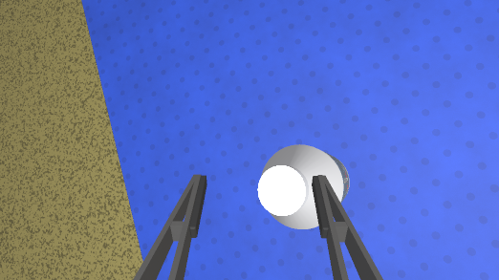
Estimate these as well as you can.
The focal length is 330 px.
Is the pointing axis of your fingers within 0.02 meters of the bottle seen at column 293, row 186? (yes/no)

No

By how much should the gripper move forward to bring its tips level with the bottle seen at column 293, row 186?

4.7 centimeters or so.

